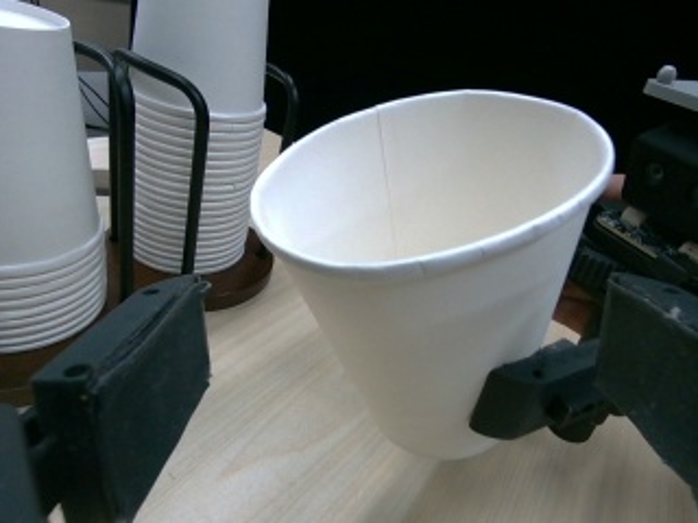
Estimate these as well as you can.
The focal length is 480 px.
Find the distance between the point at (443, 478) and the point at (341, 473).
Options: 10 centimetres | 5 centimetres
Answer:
5 centimetres
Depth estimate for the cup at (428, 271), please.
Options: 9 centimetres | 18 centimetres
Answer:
9 centimetres
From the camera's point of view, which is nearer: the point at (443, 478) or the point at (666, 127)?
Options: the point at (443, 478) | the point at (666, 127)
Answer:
the point at (666, 127)
